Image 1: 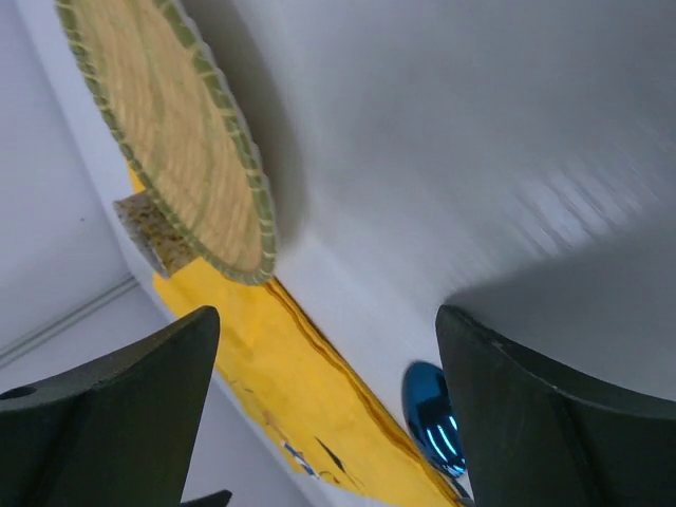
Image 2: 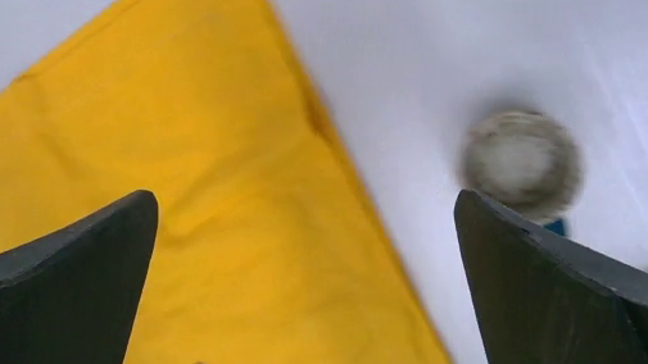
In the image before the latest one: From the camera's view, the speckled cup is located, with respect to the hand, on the left.
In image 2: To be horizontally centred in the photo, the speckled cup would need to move left.
